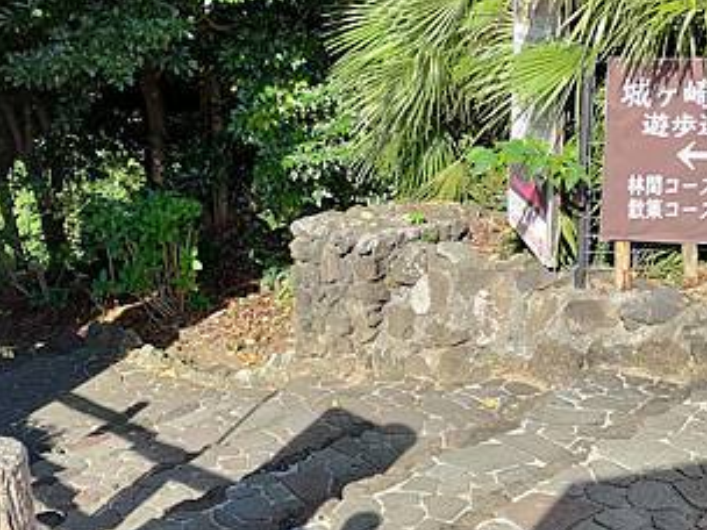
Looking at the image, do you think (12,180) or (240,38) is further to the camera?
(12,180)

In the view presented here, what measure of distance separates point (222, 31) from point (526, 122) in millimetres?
3331

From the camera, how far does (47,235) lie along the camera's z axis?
9.27 meters

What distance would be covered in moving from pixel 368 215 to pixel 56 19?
2.80 m

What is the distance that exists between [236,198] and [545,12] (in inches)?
187

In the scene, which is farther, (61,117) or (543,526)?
(61,117)

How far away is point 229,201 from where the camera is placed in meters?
9.11

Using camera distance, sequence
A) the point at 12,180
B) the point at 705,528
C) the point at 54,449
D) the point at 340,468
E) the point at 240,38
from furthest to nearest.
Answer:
the point at 12,180, the point at 240,38, the point at 54,449, the point at 340,468, the point at 705,528

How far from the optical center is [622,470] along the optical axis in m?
3.65

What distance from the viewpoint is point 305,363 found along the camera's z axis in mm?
6366

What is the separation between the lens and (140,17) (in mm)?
6740

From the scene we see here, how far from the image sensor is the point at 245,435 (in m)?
5.12

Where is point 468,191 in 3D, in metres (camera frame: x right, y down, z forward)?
(0.75, -0.48, 6.15)

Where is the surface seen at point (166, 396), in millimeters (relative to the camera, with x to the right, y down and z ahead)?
(-1279, 897, 6513)

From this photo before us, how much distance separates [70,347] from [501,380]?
163 inches

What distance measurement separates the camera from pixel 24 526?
190 cm

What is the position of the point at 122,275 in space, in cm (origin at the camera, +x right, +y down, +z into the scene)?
(-202, 9, 828)

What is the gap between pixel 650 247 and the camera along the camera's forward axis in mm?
5198

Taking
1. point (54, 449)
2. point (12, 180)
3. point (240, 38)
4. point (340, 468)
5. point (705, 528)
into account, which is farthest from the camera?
point (12, 180)

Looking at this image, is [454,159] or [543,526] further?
[454,159]

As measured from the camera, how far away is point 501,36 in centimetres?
549

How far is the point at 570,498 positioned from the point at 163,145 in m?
6.46

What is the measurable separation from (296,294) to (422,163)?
1.22 m
